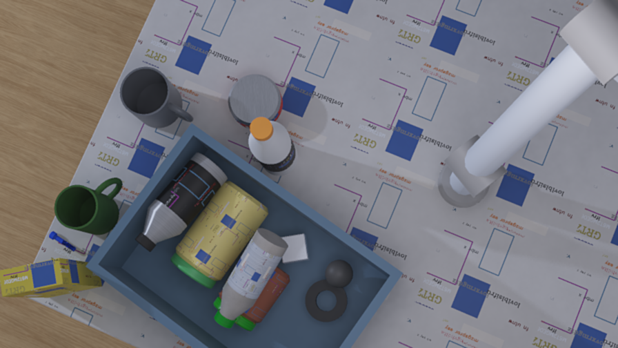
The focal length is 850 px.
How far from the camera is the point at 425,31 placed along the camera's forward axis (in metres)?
1.372

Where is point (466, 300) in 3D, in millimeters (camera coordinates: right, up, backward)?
(243, -194, -1303)

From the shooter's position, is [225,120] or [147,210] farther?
[225,120]

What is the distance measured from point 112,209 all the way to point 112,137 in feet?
0.419

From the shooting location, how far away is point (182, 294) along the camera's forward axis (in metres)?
1.333

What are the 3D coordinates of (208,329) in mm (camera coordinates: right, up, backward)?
(-157, -243, -1321)

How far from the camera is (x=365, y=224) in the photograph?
133.2cm

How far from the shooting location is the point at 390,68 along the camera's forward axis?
136.7 centimetres

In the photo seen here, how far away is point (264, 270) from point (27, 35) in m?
1.452

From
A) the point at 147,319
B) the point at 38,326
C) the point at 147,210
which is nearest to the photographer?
the point at 147,210

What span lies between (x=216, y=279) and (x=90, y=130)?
1141 mm

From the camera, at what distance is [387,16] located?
1381mm

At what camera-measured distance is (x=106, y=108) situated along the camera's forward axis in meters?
1.391

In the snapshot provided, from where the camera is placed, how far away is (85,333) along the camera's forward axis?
2.205 m

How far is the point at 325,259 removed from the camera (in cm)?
132.5

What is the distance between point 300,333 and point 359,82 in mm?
410
